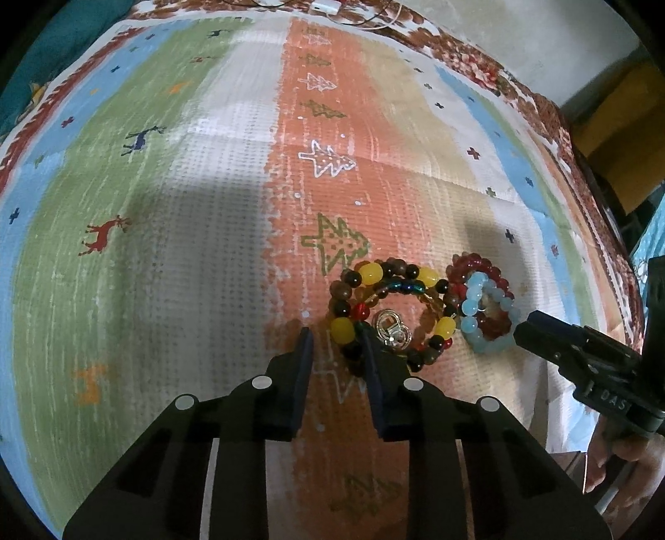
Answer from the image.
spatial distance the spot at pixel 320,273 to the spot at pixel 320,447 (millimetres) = 91
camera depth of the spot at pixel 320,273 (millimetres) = 138
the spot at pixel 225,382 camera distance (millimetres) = 101
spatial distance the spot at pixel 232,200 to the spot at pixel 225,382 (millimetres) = 99
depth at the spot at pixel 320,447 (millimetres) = 102
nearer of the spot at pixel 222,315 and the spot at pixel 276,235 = spot at pixel 222,315
